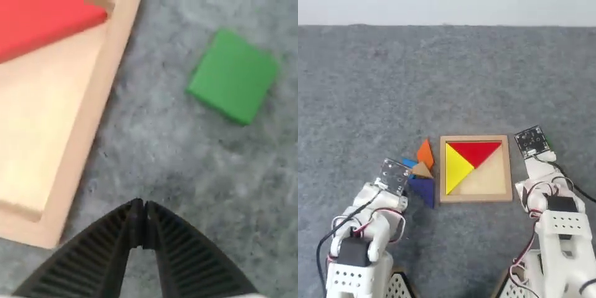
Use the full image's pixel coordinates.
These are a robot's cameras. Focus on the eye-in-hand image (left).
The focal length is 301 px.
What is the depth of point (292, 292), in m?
0.160
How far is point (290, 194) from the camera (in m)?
0.161
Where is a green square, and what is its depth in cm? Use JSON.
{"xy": [232, 75], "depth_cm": 14.8}
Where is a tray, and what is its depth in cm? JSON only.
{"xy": [88, 128], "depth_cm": 13.7}
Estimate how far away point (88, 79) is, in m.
0.141
